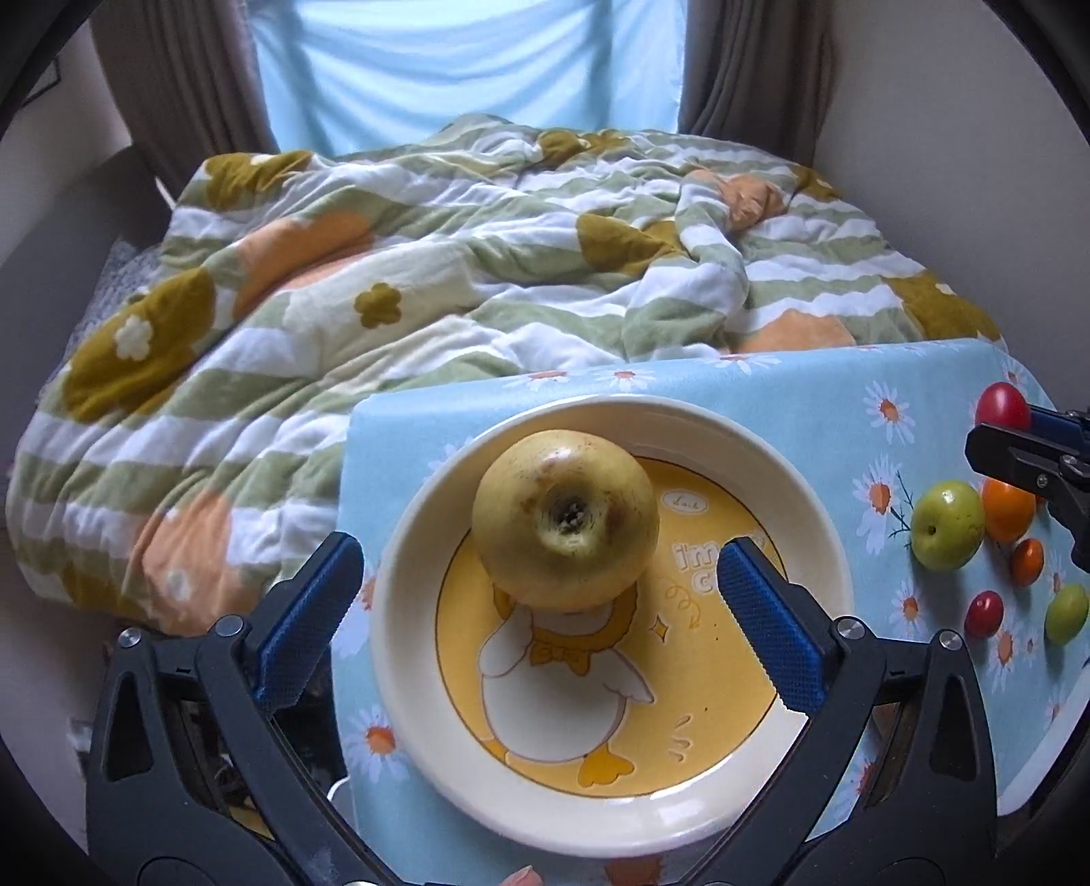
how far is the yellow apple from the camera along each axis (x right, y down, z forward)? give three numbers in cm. (0.8, 3.1, 13.6)
